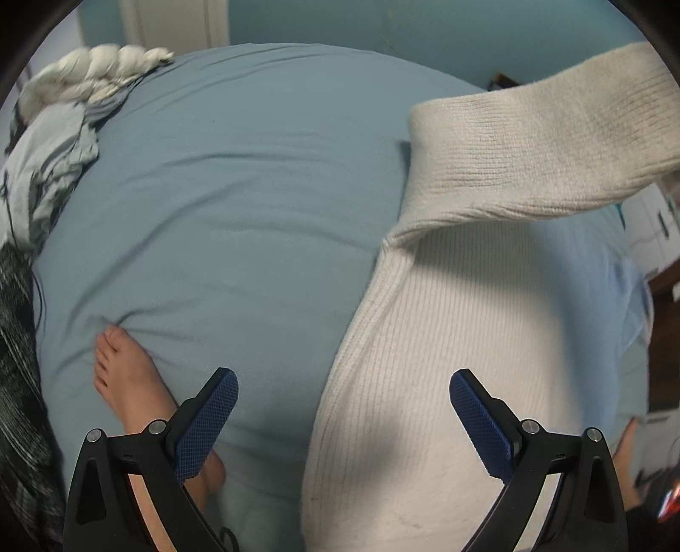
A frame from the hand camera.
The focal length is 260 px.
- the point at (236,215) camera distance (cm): 26.9
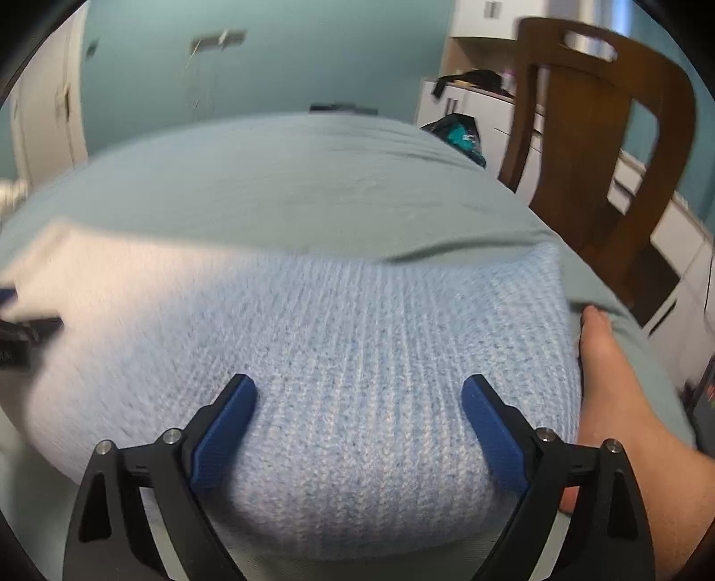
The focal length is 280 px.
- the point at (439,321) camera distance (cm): 15.9
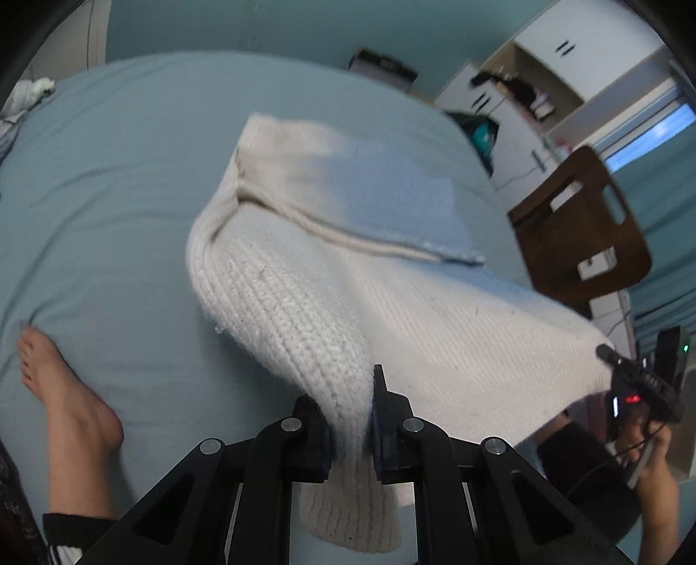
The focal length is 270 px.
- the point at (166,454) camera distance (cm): 20.3
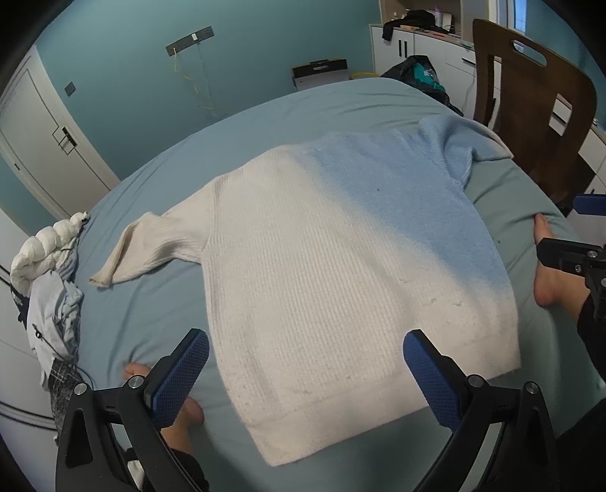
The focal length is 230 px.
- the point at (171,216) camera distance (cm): 54.7
